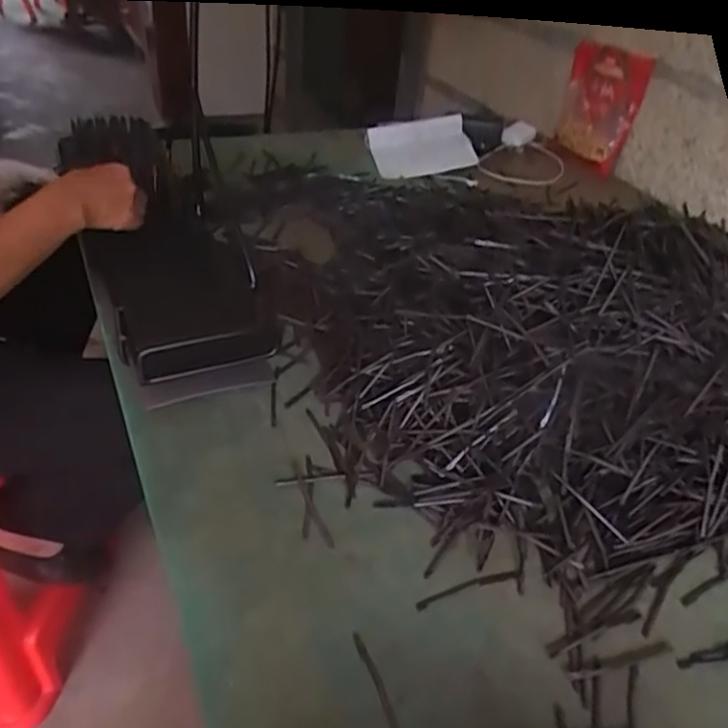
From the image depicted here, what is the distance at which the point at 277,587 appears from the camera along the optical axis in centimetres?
54.1

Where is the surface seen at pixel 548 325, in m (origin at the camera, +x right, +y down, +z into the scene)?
(0.180, -0.037, 0.631)

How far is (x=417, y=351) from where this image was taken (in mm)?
693

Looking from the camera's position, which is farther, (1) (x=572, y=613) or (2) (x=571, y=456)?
(2) (x=571, y=456)

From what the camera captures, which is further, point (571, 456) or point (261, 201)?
point (261, 201)

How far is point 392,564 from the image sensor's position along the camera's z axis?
56.7cm

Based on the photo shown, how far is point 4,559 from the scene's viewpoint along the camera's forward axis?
1000 millimetres

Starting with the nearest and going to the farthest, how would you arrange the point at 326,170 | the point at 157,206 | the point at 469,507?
the point at 469,507 → the point at 157,206 → the point at 326,170

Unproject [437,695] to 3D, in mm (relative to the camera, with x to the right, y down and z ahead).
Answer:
(55, 247, 480)

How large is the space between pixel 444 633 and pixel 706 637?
220 mm

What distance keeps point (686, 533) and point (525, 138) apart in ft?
3.21

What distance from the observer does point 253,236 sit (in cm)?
102.4

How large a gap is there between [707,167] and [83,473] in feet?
3.73

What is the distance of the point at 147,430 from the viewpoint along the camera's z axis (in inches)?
27.39

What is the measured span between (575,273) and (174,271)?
2.017 ft

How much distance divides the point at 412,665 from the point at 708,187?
3.351 feet

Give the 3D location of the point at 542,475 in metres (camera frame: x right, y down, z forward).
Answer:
(0.175, 0.109, 0.630)

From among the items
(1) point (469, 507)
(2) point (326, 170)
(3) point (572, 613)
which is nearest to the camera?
(3) point (572, 613)

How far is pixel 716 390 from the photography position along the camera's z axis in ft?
2.04

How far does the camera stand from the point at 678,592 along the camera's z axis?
56.4cm

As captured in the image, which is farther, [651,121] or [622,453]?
[651,121]

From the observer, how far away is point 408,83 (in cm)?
187.2

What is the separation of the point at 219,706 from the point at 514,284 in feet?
1.52
